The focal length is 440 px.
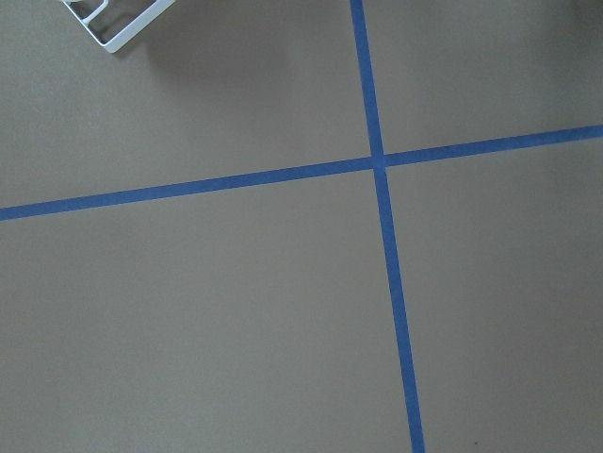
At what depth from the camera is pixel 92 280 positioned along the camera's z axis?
354mm

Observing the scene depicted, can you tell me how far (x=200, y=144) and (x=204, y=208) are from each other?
0.051 m

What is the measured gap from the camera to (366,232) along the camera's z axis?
1.136 ft

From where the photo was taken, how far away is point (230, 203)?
1.151 ft

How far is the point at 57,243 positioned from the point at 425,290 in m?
0.297

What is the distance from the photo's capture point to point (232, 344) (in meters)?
0.349

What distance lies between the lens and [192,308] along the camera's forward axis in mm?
351

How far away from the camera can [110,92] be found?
356 millimetres

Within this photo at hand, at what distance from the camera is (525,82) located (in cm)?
34.3

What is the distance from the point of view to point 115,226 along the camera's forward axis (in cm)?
35.4

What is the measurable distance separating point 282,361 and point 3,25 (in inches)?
14.17

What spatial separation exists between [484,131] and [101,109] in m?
0.308

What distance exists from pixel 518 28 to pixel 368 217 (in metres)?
0.190

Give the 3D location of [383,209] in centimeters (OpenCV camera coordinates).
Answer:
(6.5, -1.6, 34.6)

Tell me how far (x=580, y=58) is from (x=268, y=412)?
371mm

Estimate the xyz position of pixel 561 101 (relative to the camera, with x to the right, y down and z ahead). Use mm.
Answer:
(203, -100, 342)

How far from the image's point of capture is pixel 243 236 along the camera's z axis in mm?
350

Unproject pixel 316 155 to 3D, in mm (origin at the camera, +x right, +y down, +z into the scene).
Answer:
(11, -59, 349)
